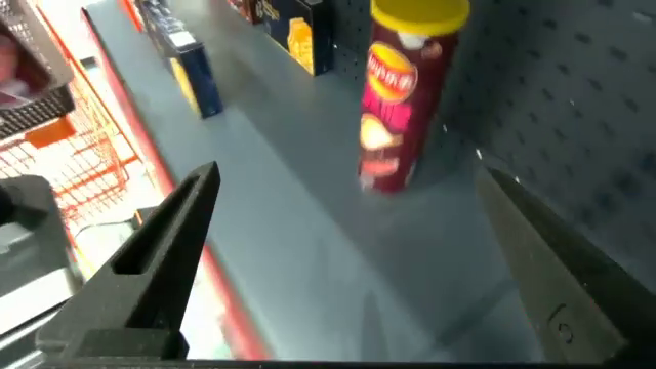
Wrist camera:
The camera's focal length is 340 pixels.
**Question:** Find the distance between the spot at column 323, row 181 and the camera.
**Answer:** 16.3 inches from the camera.

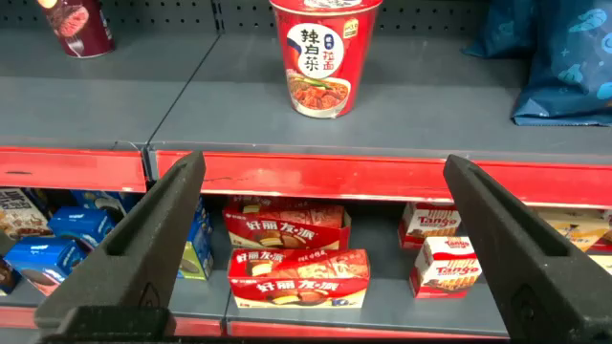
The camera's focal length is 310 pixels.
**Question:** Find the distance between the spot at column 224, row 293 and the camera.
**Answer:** 24.0 inches from the camera.

